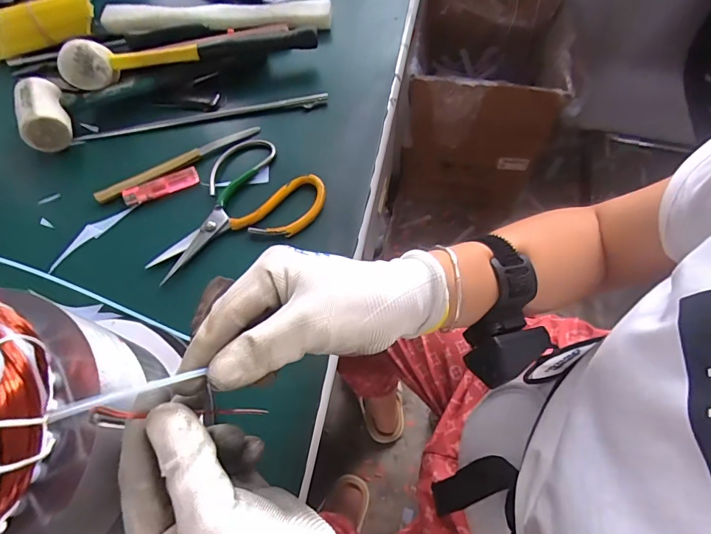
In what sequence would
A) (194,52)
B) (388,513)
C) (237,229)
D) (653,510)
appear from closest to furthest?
(653,510) < (237,229) < (194,52) < (388,513)

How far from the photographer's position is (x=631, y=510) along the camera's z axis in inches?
8.21

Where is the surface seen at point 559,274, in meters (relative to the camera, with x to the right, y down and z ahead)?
(0.155, 0.006, 0.314)

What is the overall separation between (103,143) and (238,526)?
474 mm

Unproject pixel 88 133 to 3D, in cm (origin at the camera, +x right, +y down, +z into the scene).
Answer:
(-31.5, -15.8, 48.9)

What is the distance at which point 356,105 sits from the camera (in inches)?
19.70

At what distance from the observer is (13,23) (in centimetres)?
52.0

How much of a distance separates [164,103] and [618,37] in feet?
3.862

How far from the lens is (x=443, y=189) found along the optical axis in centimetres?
126.8

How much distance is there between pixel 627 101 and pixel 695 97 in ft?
1.466

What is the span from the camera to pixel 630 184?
4.198 feet

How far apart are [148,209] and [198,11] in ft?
0.968

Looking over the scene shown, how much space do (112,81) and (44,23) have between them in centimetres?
14.6

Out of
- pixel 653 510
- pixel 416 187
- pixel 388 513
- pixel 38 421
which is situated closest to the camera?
pixel 38 421

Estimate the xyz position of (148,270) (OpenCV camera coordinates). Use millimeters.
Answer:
(-201, 3, 403)

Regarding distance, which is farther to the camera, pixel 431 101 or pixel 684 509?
pixel 431 101

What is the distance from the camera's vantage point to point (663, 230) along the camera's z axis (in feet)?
0.897

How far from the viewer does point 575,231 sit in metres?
0.319

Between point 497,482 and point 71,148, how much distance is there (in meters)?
0.568

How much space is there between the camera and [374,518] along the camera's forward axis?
99.1 centimetres

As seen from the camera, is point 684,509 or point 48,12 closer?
point 684,509

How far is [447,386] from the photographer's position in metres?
0.574

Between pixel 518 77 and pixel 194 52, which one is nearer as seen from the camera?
pixel 194 52
